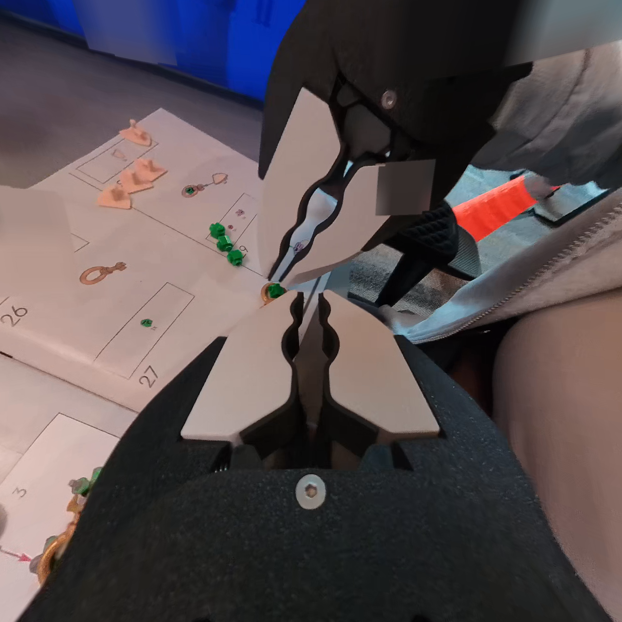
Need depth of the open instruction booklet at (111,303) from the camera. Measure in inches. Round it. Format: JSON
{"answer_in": 5}
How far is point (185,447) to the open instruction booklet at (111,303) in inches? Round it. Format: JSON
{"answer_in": 4}
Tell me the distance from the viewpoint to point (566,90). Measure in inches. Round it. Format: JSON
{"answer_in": 6}
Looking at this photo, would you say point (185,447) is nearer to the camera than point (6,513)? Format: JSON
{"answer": true}
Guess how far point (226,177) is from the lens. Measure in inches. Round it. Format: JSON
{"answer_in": 8}
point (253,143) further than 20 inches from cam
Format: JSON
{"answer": false}
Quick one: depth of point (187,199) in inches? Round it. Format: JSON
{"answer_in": 7}
